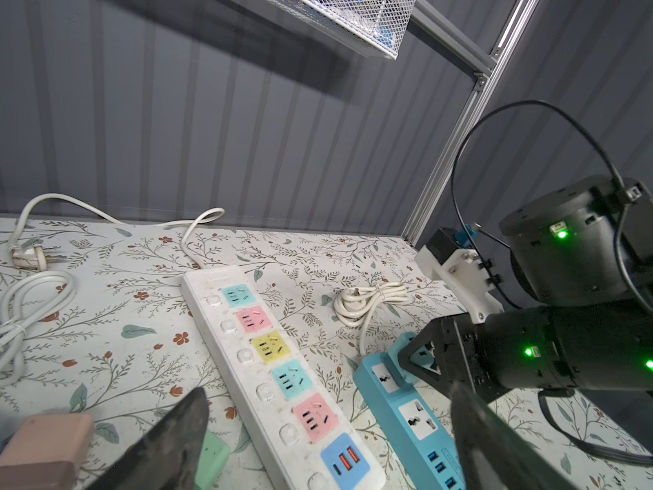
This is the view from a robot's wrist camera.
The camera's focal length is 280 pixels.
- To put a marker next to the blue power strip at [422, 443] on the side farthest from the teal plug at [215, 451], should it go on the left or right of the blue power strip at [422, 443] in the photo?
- right
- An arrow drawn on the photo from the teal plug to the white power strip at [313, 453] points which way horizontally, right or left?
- right
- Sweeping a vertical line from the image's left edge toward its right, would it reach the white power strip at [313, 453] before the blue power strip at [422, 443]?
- yes
